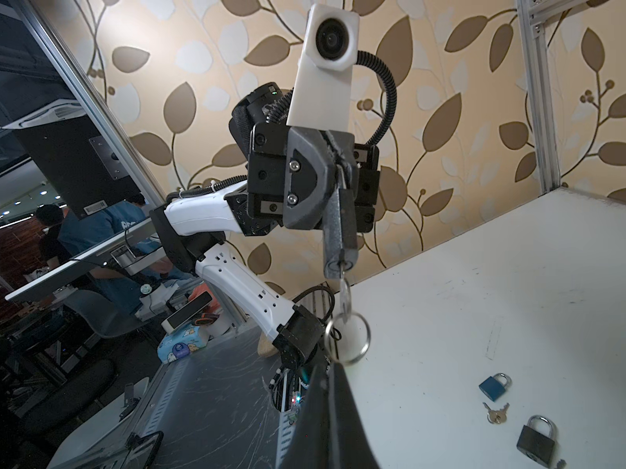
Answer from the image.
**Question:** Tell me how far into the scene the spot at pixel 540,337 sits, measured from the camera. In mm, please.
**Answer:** 405 millimetres

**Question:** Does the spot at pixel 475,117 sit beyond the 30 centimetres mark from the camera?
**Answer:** yes

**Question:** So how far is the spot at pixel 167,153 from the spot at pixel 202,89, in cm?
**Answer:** 17.8 centimetres

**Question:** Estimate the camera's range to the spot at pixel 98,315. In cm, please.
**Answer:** 153.0 centimetres

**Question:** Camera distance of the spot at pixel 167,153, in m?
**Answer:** 0.699 metres

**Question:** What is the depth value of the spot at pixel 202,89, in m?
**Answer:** 0.647 metres

